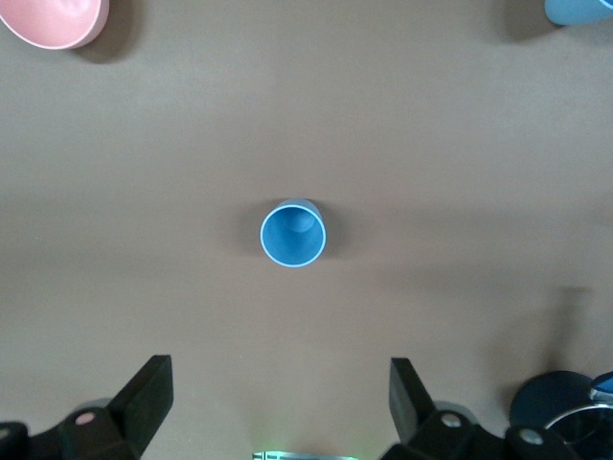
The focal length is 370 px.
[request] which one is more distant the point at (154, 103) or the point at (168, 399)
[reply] the point at (154, 103)
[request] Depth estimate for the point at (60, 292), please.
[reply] 0.599 m
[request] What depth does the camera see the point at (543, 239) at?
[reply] 0.540 m
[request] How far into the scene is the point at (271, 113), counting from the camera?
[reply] 0.506 m
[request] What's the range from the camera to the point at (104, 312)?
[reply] 0.607 m
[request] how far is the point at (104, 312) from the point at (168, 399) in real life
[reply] 0.543 m
